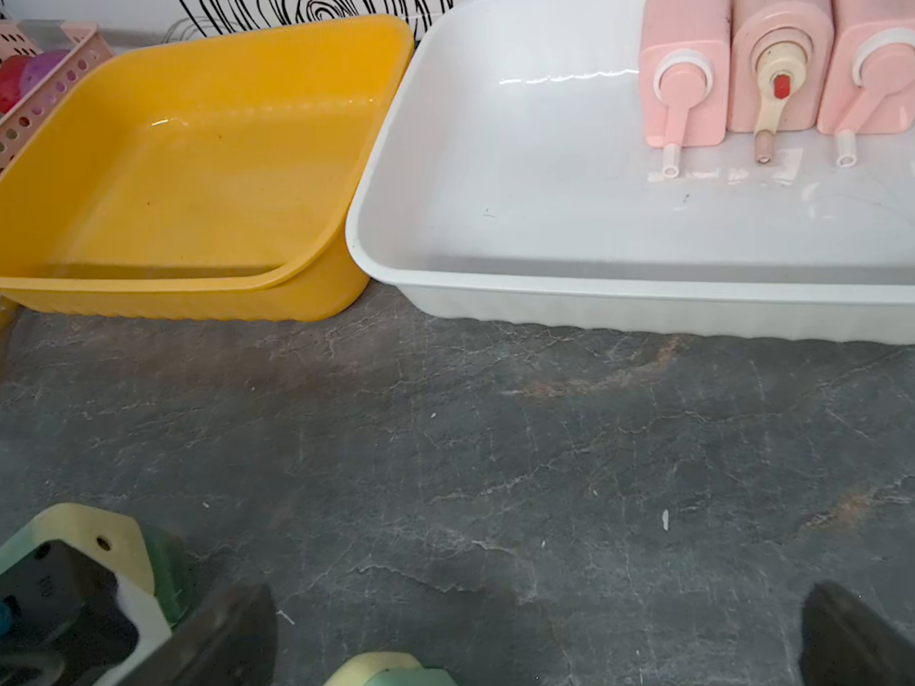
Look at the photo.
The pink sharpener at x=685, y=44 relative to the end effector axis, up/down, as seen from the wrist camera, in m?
0.069m up
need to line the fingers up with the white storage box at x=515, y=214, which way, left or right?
Left
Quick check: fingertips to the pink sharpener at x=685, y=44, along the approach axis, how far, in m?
0.289m
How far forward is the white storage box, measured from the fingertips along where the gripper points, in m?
0.311m
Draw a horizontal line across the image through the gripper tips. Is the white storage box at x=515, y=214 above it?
Yes
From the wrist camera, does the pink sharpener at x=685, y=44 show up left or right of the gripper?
Right
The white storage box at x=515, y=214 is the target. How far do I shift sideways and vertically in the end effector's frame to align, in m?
0.017m left / 0.036m down
